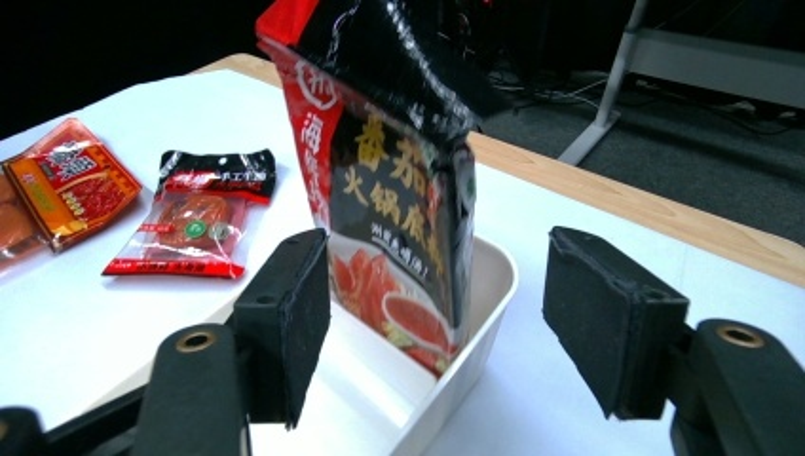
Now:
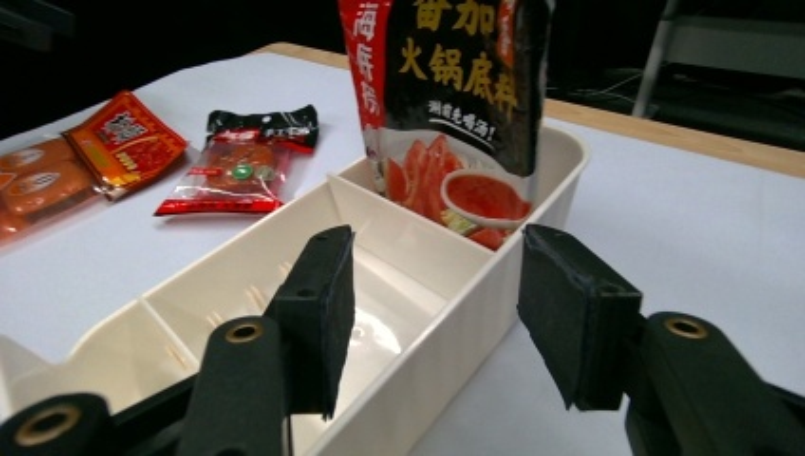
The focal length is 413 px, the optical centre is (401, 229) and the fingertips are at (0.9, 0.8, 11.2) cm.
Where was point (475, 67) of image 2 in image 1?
[411, 213]
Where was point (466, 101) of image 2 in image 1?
[403, 236]
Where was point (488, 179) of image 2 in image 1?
[423, 309]
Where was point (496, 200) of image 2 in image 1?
[429, 328]
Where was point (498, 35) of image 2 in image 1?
[428, 202]
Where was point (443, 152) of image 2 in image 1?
[383, 271]
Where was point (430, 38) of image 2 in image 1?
[370, 175]
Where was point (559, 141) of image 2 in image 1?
[493, 256]
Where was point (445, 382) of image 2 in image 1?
out of view
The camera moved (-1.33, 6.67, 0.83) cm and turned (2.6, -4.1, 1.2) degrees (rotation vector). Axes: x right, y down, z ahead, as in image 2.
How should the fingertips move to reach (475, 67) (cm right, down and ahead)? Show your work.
Same point in image 1: (411, 213)
Lens distortion: small
With the camera's turn undone = (411, 213) rotated by (-2.6, 4.1, -1.2) degrees = (441, 231)
Disparity in y = 231 - 67 = 164 px
Pixels from centre = 231 - 229 = 2 px
Depth = (focal length * move down - pixels from centre * move ahead) / disparity = (413 * 6.67 - 2 * 0.83) / 164 = (2754.71 - 1.66) / 164 = 2753.05 / 164 = 16.8 cm
Right of the camera = (x - centre x) * depth / focal length = (475 - 401) * 16.8 / 413 = 3.0 cm
Down from the camera = (y - centre y) * depth / focal length = (67 - 229) * 16.8 / 413 = -6.6 cm
Offset = (right, down, depth) - fingertips = (3.0, -6.6, 16.8) - (0.9, 0.8, 11.2) = (2.1, -7.4, 5.6) cm
Between the fingers? no
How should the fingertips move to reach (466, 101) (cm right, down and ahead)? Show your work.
Same point in image 1: (403, 236)
Lens distortion: small
With the camera's turn undone = (403, 236) rotated by (-2.6, 4.1, -1.2) degrees = (433, 254)
Disparity in y = 254 - 101 = 153 px
Pixels from centre = 254 - 229 = 25 px
Depth = (focal length * move down - pixels from centre * move ahead) / disparity = (413 * 6.67 - 25 * 0.83) / 153 = (2754.71 - 20.75) / 153 = 2733.96 / 153 = 17.9 cm
Right of the camera = (x - centre x) * depth / focal length = (466 - 401) * 17.9 / 413 = 2.8 cm
Down from the camera = (y - centre y) * depth / focal length = (101 - 229) * 17.9 / 413 = -5.5 cm
Offset = (right, down, depth) - fingertips = (2.8, -5.5, 17.9) - (0.9, 0.8, 11.2) = (1.9, -6.3, 6.7) cm
Between the fingers? no
